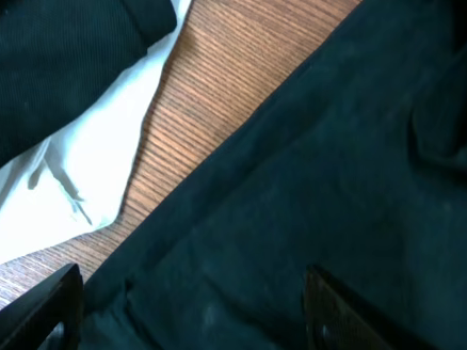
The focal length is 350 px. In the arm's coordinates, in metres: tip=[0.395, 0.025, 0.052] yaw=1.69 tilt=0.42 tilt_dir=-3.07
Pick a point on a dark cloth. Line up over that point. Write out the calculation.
Dark cloth: at (369, 180)
Going straight down, the gripper lands at: (191, 231)
Error right in the image ≈ 0.078 m
Error up in the image ≈ 0.023 m
Image right, in the arm's axes = (cos(yaw), sin(yaw)) = (cos(1.69), sin(1.69)) = (-0.119, 0.993)
Image up, in the arm's axes = (-sin(yaw), cos(yaw)) = (-0.993, -0.119)
Move = error right × image right + error up × image up = 0.078 × (-0.119, 0.993) + 0.023 × (-0.993, -0.119) = (-0.032, 0.075) m
Target = tip + move = (0.395, 0.025) + (-0.032, 0.075) = (0.363, 0.100) m
Distance to move = √((-0.032)² + 0.075²) = 0.082 m
Lined up before moving (within 0.02 m)? 0.082 ≥ 0.02, so no
